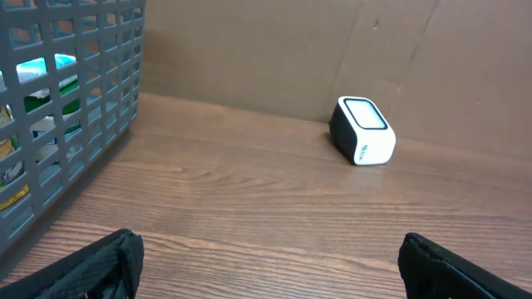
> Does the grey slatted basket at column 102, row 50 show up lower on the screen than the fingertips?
no
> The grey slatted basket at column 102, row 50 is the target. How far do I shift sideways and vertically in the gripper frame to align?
16.7 cm to the left / 4.4 cm up
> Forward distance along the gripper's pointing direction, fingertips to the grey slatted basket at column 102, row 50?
21.8 cm
